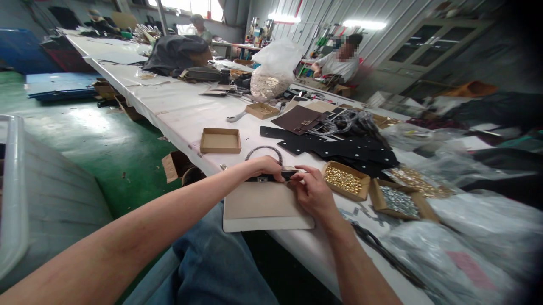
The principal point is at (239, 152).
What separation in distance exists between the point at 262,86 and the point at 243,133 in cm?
56.4

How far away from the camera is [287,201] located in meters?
0.362

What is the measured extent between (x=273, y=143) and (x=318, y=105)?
17.41 inches

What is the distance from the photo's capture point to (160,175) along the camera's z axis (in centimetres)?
116.1

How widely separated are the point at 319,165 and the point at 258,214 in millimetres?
350

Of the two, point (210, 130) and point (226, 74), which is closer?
point (210, 130)

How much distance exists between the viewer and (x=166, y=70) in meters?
1.066

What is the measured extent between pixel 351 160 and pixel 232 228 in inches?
20.02

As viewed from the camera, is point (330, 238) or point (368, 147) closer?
point (330, 238)

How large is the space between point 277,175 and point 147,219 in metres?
0.305

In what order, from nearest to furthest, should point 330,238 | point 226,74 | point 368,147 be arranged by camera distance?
point 330,238 → point 368,147 → point 226,74

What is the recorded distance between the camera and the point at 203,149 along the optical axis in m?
0.493

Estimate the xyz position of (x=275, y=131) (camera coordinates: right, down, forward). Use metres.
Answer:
(0.181, -0.138, 0.664)

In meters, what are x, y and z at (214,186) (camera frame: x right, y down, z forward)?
(-0.045, 0.083, 0.237)

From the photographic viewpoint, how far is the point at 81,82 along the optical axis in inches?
78.00

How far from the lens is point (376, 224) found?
373 millimetres

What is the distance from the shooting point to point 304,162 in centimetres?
52.2

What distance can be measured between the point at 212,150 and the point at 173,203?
1.062 feet

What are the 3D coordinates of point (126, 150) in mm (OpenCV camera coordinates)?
(-1215, -29, 1414)

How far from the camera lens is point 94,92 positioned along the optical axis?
189.2 centimetres

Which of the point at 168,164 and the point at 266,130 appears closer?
the point at 266,130

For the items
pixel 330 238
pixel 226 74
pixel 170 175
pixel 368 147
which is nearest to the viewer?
pixel 330 238

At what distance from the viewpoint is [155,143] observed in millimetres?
1474
